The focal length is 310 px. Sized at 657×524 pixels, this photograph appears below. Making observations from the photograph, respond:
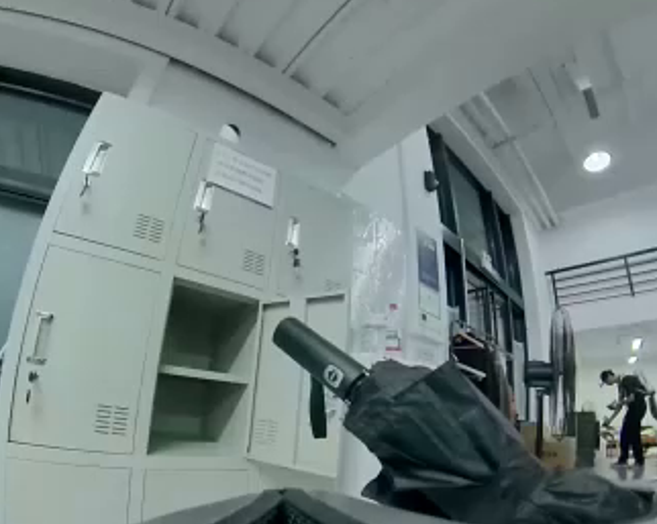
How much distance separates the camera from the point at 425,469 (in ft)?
0.499

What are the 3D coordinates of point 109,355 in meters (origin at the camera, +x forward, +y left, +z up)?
(0.506, 0.445, -0.177)

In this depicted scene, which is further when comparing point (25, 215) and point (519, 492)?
point (25, 215)

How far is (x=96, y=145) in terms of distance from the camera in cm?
62.5

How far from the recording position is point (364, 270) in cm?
113.4

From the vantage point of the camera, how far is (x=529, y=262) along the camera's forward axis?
534.6 cm

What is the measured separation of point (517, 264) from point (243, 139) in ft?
18.346

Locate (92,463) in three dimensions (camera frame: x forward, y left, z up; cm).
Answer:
(40.4, 45.6, -38.1)

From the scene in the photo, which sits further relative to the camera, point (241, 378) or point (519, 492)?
point (241, 378)

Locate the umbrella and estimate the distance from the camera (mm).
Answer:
(476, 449), 150 mm

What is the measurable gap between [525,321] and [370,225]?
5105 millimetres

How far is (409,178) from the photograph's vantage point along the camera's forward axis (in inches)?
101.44

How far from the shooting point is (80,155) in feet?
1.942

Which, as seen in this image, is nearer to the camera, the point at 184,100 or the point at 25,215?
the point at 25,215

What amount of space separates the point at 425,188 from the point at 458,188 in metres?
1.935

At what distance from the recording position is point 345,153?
200.1 cm

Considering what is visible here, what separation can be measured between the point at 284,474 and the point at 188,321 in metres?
0.626

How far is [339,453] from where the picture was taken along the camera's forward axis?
0.549m
